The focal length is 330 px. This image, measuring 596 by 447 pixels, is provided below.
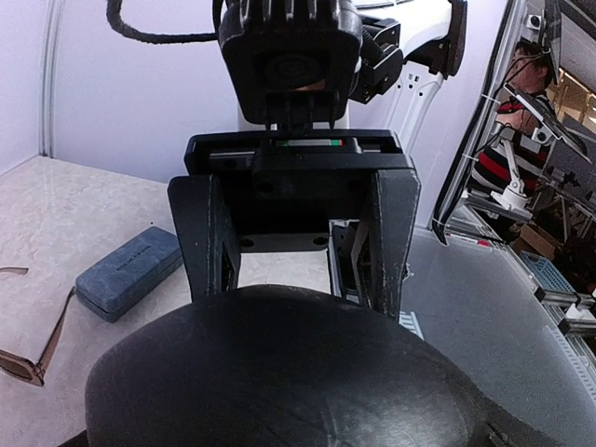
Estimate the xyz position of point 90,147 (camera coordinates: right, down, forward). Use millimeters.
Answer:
(-516, -190, 689)

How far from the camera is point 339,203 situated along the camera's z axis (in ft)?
0.507

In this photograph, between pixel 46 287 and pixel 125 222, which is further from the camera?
pixel 125 222

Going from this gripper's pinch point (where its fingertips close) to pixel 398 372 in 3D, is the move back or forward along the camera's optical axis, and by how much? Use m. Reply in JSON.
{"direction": "back", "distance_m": 0.035}

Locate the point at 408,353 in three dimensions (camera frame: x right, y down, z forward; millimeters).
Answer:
(23, 28, 64)

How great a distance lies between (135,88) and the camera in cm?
62.4

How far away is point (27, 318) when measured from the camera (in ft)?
0.904

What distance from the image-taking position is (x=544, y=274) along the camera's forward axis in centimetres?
114.0

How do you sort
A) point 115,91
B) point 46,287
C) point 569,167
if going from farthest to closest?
point 569,167 > point 115,91 > point 46,287

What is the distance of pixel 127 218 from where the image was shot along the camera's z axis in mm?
505

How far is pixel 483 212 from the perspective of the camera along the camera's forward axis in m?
1.133

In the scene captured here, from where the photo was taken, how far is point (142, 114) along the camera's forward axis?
65.3 cm

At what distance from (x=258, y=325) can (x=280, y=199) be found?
8.1cm

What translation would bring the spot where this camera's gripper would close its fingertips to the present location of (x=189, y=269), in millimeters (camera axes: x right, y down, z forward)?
(-43, -33, 26)

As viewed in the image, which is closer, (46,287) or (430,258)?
(46,287)

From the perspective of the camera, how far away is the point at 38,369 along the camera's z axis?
212mm

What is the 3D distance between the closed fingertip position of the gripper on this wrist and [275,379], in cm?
4.4

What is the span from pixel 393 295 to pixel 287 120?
72mm

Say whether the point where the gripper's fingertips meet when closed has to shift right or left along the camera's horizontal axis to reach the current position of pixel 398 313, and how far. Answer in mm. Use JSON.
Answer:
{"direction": "right", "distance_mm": 35}

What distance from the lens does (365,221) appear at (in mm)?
141

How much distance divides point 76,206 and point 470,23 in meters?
0.867

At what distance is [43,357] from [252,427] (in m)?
0.337

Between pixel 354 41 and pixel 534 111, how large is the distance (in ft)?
2.232

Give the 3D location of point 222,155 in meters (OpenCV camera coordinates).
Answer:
(-0.034, -0.031, 0.143)

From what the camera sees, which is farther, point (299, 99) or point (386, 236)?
point (386, 236)

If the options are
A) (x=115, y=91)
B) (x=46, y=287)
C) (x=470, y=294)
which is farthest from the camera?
(x=115, y=91)

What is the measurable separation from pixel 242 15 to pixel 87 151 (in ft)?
2.705
